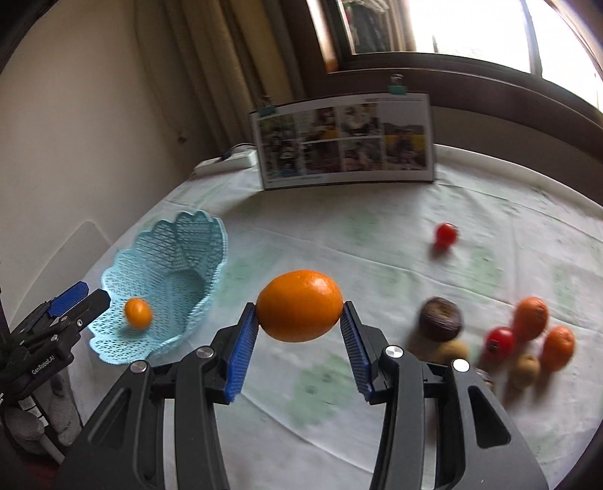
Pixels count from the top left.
Prompt: How much further from the lens than the tabletop at (339, 396) is the spot at pixel (356, 164)?
a) 116 mm b) 318 mm c) 192 mm
Response: c)

Prompt: What's the camera's distance to the spot at pixel (244, 101)?
a) 664 mm b) 1041 mm
Response: a)

Prompt: So how far away from us is the spot at pixel (482, 324) in this picture?
a) 147 mm b) 69 mm
Response: a)

